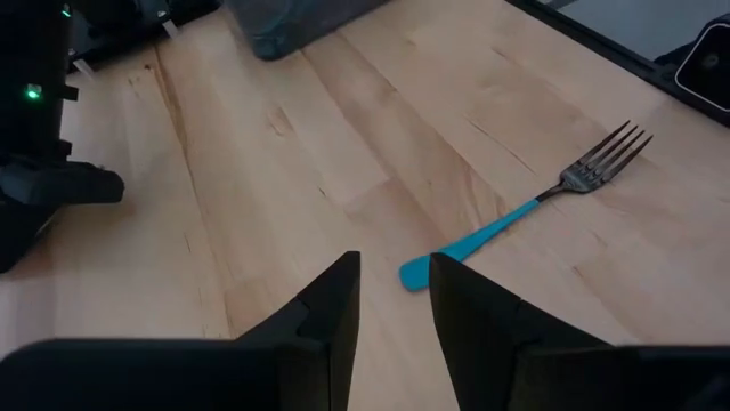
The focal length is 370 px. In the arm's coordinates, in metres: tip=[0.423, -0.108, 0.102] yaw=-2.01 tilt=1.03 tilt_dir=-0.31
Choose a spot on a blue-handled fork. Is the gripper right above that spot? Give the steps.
Blue-handled fork: pixel (519, 211)
Spot straight below the gripper: (429, 369)
Offset right in the image ≈ 0.064 m
Offset up in the image ≈ 0.087 m
Image right, in the arm's axes = (cos(yaw), sin(yaw)) = (cos(-2.01), sin(-2.01)) = (-0.425, -0.905)
Image up, in the arm's axes = (-sin(yaw), cos(yaw)) = (0.905, -0.425)
Move = offset right · image right + offset up · image up = 0.064 · (-0.425, -0.905) + 0.087 · (0.905, -0.425) = (0.052, -0.095) m
Goal = tip + move = (0.423, -0.108) + (0.052, -0.095) = (0.475, -0.203) m
Length of the move = √(0.052² + (-0.095)²) = 0.108 m
Lined up (within 0.02 m)? 0.108 ≥ 0.02, so no
